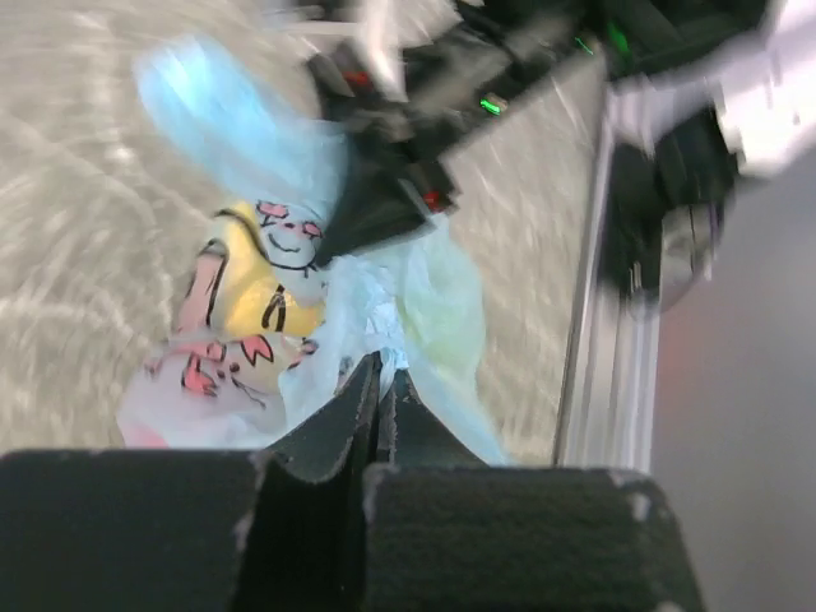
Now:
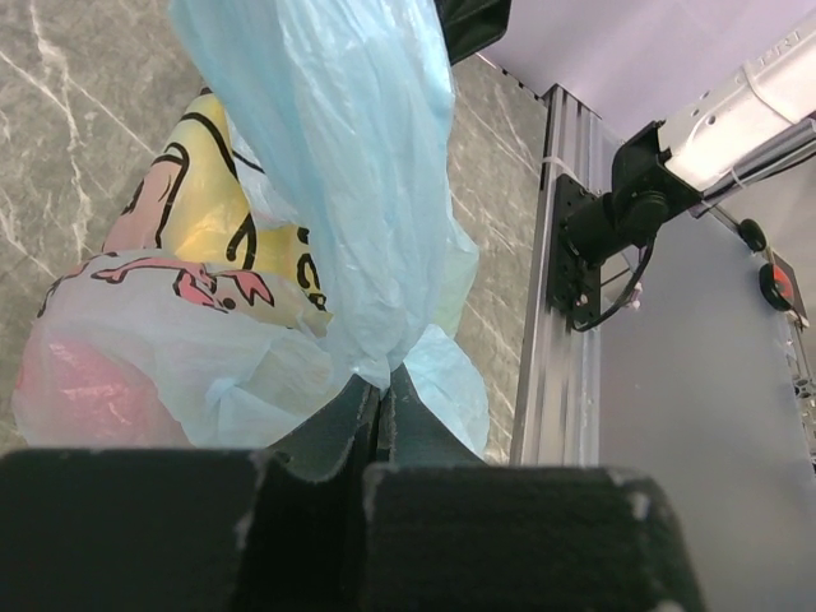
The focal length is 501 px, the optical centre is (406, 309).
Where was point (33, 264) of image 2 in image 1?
[139, 340]
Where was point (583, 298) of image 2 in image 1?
[637, 282]
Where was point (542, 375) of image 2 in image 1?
[589, 367]
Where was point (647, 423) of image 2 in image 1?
[712, 402]
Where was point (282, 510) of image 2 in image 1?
on the gripper
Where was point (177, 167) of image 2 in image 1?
[219, 259]
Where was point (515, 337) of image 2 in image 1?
[560, 333]
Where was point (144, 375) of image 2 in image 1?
hidden
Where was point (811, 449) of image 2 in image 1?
out of view
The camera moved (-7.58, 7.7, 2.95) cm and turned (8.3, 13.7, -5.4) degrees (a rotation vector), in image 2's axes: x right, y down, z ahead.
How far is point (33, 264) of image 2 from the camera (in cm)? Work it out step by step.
Same point in image 1: (139, 340)
Lens distortion: small
Corrected for the turn = (139, 340) rotated by (-8.3, -13.7, 5.4) degrees = (-54, 390)
Disparity in y = 390 - 264 = 126 px
Pixels from centre = 390 - 309 = 81 px
Depth = (focal length · move down - pixels from centre · move ahead) / disparity = (501 · 7.7 - 81 · 2.95) / 126 = (3857.7 - 238.95) / 126 = 3618.75 / 126 = 28.7 cm
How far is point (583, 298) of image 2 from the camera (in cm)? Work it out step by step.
Same point in image 1: (637, 282)
Lens distortion: small
Corrected for the turn = (637, 282) rotated by (-8.3, -13.7, 5.4) degrees = (503, 369)
Disparity in x = 503 - 583 = -80 px
Pixels from centre = 503 - 406 = 97 px
Depth = (focal length · move right - pixels from centre · move ahead) / disparity = (501 · (-7.58) - 97 · 2.95) / (-80) = (-3797.58 - 286.15) / (-80) = -4083.73 / (-80) = 51.0 cm
